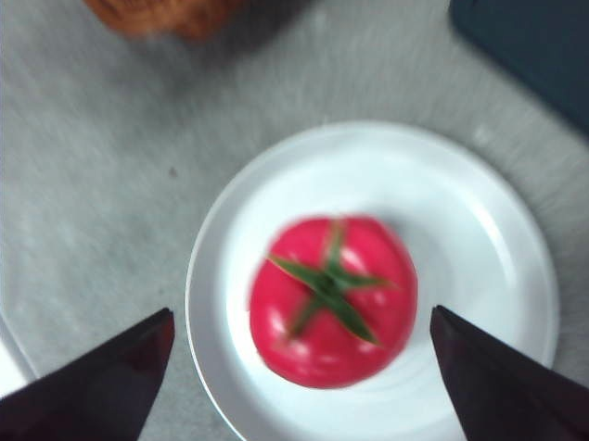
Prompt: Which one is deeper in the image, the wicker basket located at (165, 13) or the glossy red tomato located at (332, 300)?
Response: The wicker basket.

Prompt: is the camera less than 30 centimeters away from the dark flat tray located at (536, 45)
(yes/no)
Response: Yes.

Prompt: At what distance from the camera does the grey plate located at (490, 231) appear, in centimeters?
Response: Roughly 21.2 centimeters.

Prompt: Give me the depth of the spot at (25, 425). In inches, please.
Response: Roughly 2.7 inches.

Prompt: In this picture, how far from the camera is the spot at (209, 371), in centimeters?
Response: Roughly 22.7 centimeters.

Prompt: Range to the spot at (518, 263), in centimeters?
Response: Roughly 20.4 centimeters.

